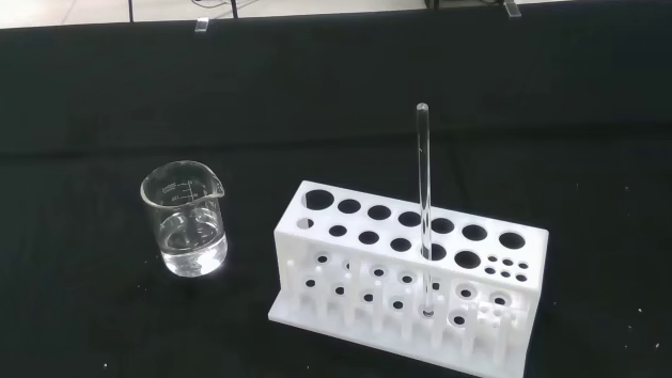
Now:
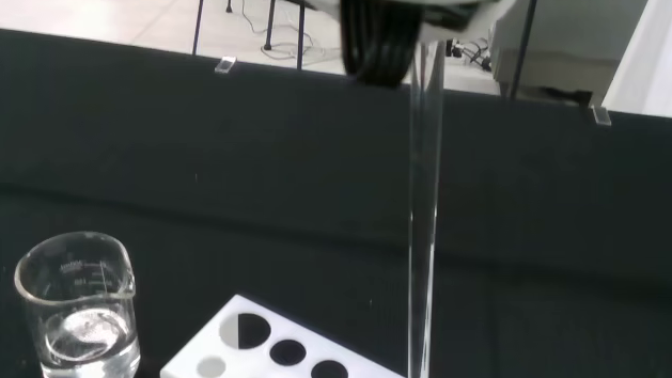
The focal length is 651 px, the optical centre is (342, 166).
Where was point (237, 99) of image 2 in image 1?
[224, 51]
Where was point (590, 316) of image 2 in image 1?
[524, 156]
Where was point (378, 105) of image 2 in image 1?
[337, 34]
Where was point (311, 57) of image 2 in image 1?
out of view
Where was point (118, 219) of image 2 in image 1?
[169, 159]
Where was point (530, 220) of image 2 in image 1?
[472, 100]
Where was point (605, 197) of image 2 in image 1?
[523, 72]
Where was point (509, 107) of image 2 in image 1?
[437, 16]
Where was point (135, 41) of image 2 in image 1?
[68, 14]
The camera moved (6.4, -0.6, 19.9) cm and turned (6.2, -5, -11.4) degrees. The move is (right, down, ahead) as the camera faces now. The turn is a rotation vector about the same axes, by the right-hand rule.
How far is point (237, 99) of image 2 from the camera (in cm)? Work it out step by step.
Match in image 1: (224, 51)
Lens distortion: small
With the camera's turn undone = (224, 51) rotated by (-6.2, 5, 11.4) degrees = (300, 108)
Shift in x = 300 − 237 = 63 px
Pixels from centre = 300 − 342 = -42 px
Depth = (focal length × move right − pixels from centre × move ahead) / shift = (651 × 6.4 − (-42) × 19.9) / 63 = (4166.4 − (-835.8)) / 63 = 5002.2 / 63 = 79.4 cm
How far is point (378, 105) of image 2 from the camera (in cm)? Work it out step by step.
Match in image 1: (337, 34)
Lens distortion: small
With the camera's turn undone = (337, 34) rotated by (-6.2, 5, 11.4) degrees = (412, 112)
Shift in x = 412 − 378 = 34 px
Pixels from centre = 412 − 342 = 70 px
Depth = (focal length × move right − pixels from centre × move ahead) / shift = (651 × 6.4 − 70 × 19.9) / 34 = (4166.4 − 1393) / 34 = 2773.4 / 34 = 81.6 cm
